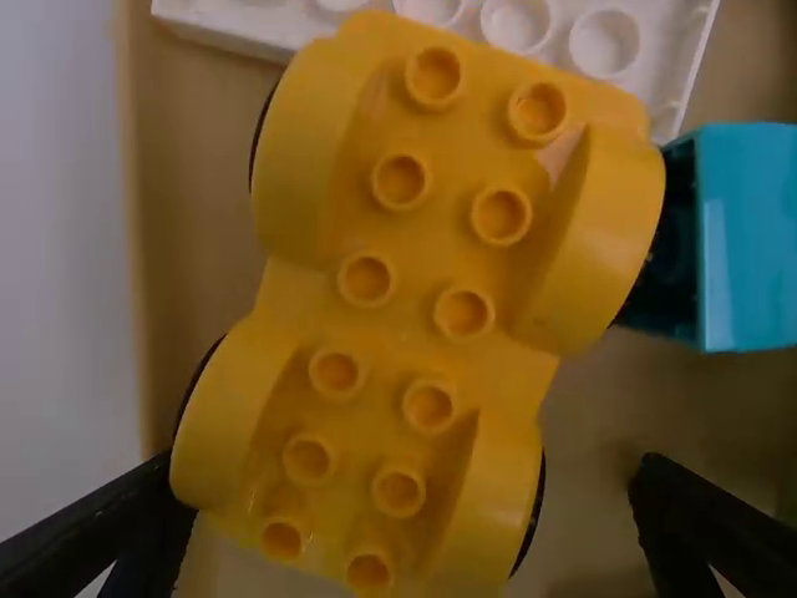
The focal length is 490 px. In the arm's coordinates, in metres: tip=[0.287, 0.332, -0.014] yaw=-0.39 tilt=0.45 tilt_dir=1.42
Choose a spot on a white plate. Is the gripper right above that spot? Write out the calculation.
White plate: at (512, 28)
Spot straight below the gripper: (411, 480)
Error right in the image ≈ 0.020 m
Error up in the image ≈ 0.084 m
Image right, in the arm's axes = (cos(yaw), sin(yaw)) = (cos(-0.39), sin(-0.39)) = (0.925, -0.380)
Image up, in the arm's axes = (-sin(yaw), cos(yaw)) = (0.380, 0.925)
Move = error right × image right + error up × image up = 0.020 × (0.925, -0.380) + 0.084 × (0.380, 0.925) = (0.050, 0.070) m
New position = tip + move = (0.287, 0.332) + (0.050, 0.070) = (0.337, 0.402) m
Length of the move = √(0.050² + 0.070²) = 0.086 m
Lined up (within 0.02 m)? 0.086 ≥ 0.02, so no
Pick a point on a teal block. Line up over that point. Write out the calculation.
Teal block: at (749, 237)
Spot straight below the gripper: (411, 480)
Error right in the image ≈ 0.051 m
Error up in the image ≈ 0.044 m
Image right, in the arm's axes = (cos(yaw), sin(yaw)) = (cos(-0.39), sin(-0.39)) = (0.925, -0.380)
Image up, in the arm's axes = (-sin(yaw), cos(yaw)) = (0.380, 0.925)
Move = error right × image right + error up × image up = 0.051 × (0.925, -0.380) + 0.044 × (0.380, 0.925) = (0.064, 0.021) m
New position = tip + move = (0.287, 0.332) + (0.064, 0.021) = (0.351, 0.353) m
Length of the move = √(0.064² + 0.021²) = 0.067 m
Lined up to begin with (within 0.02 m)? 0.067 ≥ 0.02, so no
